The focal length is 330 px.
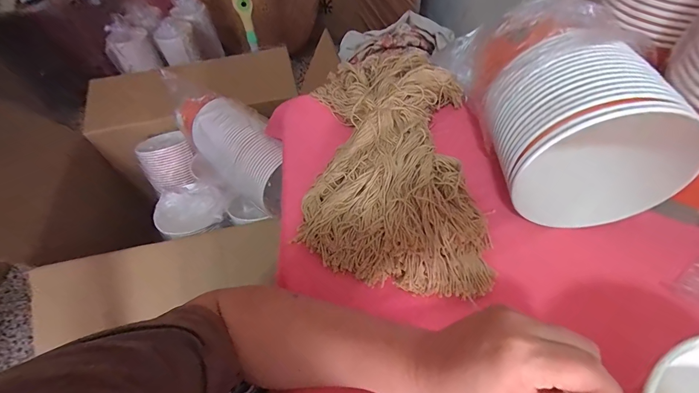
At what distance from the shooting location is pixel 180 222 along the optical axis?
854 millimetres

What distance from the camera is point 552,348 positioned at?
0.182m

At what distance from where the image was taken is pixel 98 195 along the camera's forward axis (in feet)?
2.513

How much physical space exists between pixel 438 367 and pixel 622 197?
318mm

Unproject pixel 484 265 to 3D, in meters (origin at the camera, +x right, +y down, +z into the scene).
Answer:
(0.145, 0.075, 0.358)

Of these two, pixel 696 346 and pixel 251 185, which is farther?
pixel 251 185

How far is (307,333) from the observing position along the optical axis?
0.270 metres

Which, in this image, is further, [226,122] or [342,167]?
[226,122]

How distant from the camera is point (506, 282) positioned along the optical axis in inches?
14.05

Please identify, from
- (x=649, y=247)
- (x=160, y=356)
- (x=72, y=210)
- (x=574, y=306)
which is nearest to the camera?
(x=160, y=356)

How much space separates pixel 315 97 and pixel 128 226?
0.595m

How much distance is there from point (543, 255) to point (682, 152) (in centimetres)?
16.9

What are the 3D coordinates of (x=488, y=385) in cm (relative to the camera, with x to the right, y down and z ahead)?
(8.0, 10.8, 19.1)

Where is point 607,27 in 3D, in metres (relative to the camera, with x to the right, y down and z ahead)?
(0.287, -0.188, 0.370)

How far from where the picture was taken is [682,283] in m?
0.348

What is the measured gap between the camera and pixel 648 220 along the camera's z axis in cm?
40.0

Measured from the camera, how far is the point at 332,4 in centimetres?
232.3

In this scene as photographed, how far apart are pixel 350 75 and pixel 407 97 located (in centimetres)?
13.1

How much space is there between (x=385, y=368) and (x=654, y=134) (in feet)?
1.242

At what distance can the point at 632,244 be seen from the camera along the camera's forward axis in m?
0.382

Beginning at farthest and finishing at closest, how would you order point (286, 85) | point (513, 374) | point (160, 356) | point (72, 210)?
point (286, 85) > point (72, 210) > point (160, 356) > point (513, 374)

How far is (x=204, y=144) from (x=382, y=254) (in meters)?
0.755

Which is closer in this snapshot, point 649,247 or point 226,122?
point 649,247
